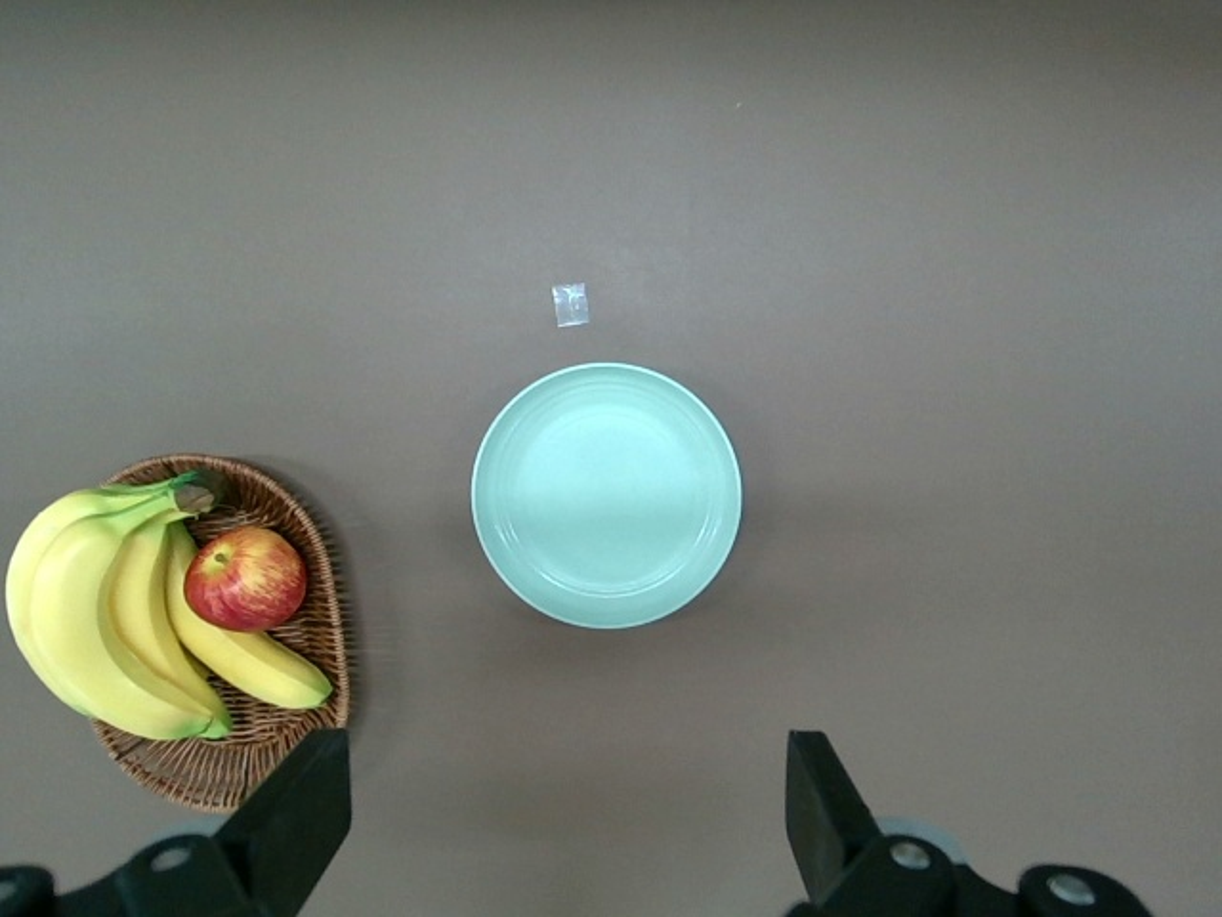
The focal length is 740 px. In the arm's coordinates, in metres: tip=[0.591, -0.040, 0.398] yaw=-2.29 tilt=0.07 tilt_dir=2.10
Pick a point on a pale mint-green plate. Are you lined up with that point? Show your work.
Pale mint-green plate: at (604, 482)
Going straight down, the gripper lands at: (615, 468)
Offset right in the image ≈ -0.008 m
Offset up in the image ≈ -0.010 m
Image right, in the arm's axes = (cos(yaw), sin(yaw)) = (cos(-2.29), sin(-2.29)) = (-0.659, -0.752)
Image up, in the arm's axes = (-sin(yaw), cos(yaw)) = (0.752, -0.659)
Move = offset right · image right + offset up · image up = -0.008 · (-0.659, -0.752) + (-0.010) · (0.752, -0.659) = (-0.002, 0.013) m
Target = tip + move = (0.591, -0.040) + (-0.002, 0.013) = (0.589, -0.027) m
Length of the move = √((-0.002)² + 0.013²) = 0.013 m
Lined up (within 0.02 m)? 0.013 < 0.02, so yes
